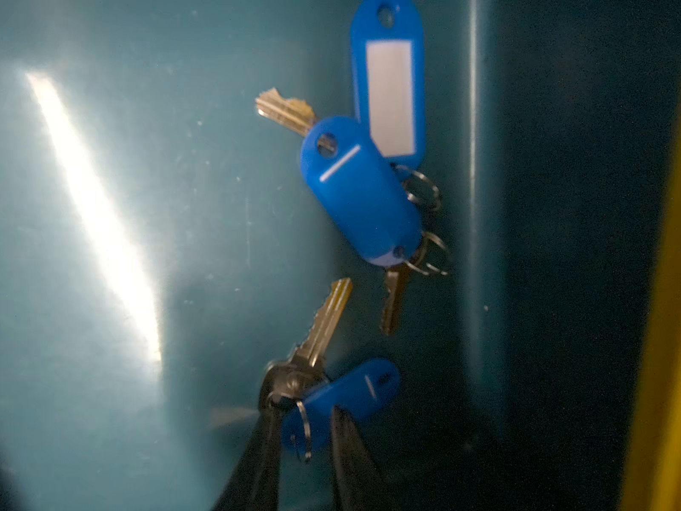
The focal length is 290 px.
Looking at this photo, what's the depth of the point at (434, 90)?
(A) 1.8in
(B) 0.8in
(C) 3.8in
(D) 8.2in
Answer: (C)
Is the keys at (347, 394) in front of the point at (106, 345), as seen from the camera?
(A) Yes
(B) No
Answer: (B)
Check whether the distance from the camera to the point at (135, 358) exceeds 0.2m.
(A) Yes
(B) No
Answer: (B)
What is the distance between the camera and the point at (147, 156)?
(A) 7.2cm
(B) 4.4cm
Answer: (A)
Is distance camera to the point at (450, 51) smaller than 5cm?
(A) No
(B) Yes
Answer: (A)
